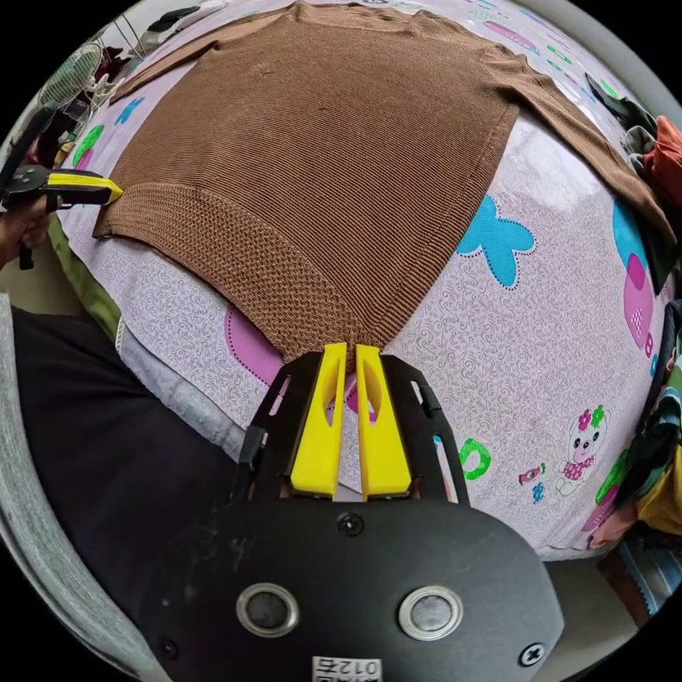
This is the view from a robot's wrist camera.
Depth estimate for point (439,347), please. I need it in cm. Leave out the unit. 16.4
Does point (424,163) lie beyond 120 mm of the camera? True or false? true
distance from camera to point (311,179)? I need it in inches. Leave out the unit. 6.6
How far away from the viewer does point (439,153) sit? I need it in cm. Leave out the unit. 15.6
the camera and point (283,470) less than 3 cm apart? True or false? false
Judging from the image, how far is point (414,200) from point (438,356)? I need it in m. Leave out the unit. 0.127
